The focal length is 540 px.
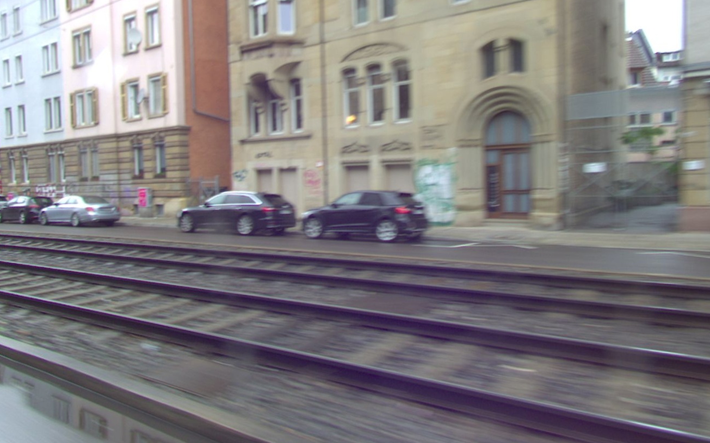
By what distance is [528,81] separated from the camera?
16.4 meters

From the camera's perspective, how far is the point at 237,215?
18009 mm

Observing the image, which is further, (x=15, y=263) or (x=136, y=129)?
(x=136, y=129)

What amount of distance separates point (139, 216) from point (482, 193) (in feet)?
50.7

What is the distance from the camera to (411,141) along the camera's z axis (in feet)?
61.2

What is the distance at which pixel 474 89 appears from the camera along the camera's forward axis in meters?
17.3

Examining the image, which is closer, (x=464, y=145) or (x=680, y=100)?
(x=680, y=100)

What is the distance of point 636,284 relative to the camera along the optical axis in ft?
23.5

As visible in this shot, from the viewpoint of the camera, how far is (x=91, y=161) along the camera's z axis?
29660 mm

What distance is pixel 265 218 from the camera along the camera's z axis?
57.5ft

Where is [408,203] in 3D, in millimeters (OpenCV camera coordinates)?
(1457, -494, 15027)

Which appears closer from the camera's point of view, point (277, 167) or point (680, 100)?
point (680, 100)

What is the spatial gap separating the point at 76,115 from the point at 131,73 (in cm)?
560

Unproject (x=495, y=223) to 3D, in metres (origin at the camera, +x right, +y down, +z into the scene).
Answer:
(4.34, 0.03, 17.29)

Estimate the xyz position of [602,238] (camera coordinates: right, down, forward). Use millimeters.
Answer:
(6067, 387, 14048)

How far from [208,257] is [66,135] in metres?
26.2

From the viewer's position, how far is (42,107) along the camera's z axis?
31811 mm

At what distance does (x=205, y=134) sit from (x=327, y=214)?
13.3 metres

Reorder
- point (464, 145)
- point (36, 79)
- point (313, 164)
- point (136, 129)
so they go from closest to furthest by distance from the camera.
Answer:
point (464, 145)
point (313, 164)
point (136, 129)
point (36, 79)

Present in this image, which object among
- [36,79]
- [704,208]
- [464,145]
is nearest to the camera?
[704,208]

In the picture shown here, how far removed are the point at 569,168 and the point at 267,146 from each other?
1152 cm

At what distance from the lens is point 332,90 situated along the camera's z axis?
20.2 metres

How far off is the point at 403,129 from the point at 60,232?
11.3m
